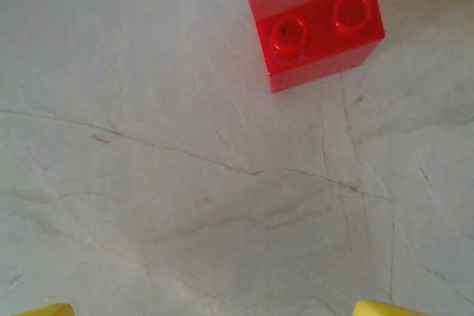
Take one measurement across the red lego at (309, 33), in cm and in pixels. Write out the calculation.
Real span ≈ 3.1 cm
Edge pixels: (261, 46), (380, 16)
Apparent span = sqrt((380 - 261)^2 + (46 - 16)^2) = 123 px
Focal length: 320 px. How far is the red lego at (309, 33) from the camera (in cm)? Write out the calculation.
Distance from the camera = focal length * real span / apparent span = 320 * 3.1 / 123 = 8.1 cm
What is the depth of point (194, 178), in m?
0.13
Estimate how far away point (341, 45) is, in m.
0.09
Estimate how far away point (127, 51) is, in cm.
12.9
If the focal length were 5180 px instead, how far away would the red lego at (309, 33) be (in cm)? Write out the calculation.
Distance from the camera = focal length * real span / apparent span = 5180 * 3.1 / 123 = 130.6 cm
